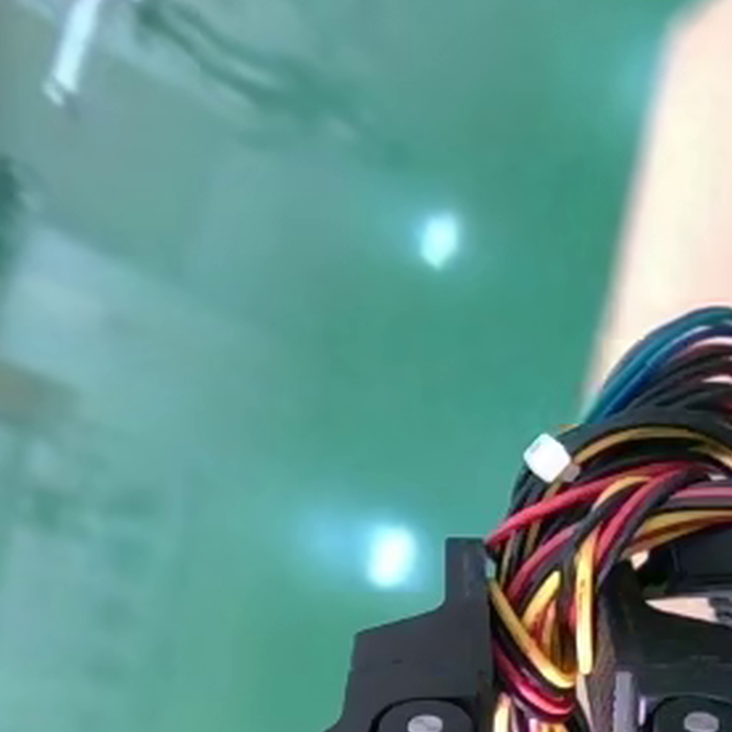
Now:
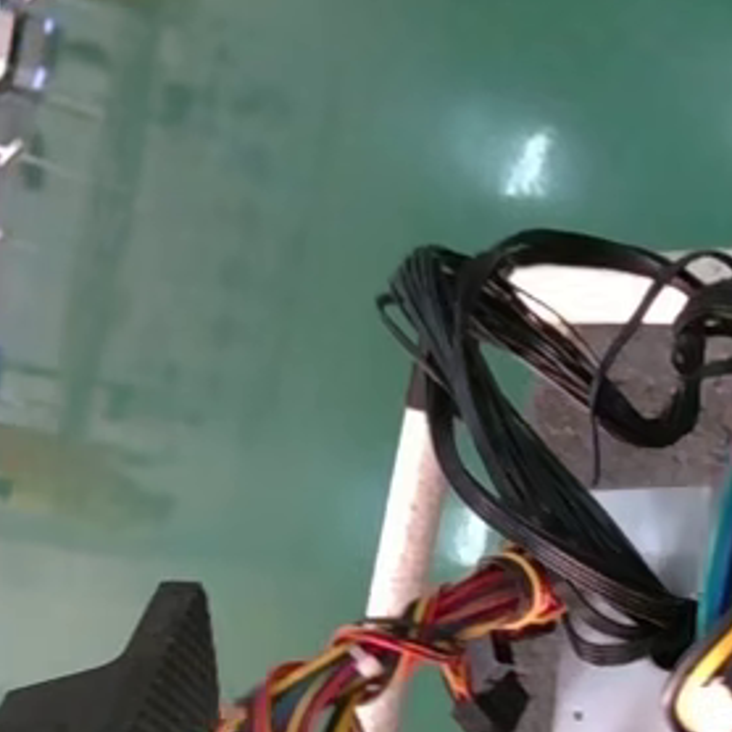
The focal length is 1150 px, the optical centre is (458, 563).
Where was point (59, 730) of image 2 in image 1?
on the gripper
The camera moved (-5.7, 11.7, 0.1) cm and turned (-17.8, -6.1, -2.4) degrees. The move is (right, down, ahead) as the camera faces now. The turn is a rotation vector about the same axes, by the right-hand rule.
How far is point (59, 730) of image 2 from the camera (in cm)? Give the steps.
Match in image 1: it moves with the camera, so can't triangulate
Depth ≈ 12.6 cm
